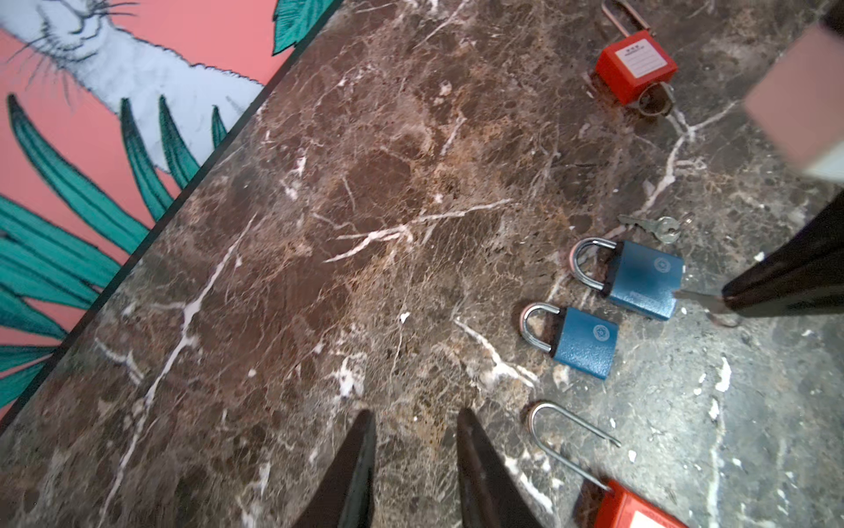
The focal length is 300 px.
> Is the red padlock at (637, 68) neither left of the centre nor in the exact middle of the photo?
Yes
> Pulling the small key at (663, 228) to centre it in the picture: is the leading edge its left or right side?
Left
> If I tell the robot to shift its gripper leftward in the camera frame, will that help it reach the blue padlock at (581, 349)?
No
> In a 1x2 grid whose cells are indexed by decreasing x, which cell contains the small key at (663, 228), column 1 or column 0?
Column 0
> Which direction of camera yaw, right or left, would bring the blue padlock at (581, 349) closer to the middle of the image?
Right
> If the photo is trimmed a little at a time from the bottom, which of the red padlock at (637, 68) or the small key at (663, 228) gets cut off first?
The small key
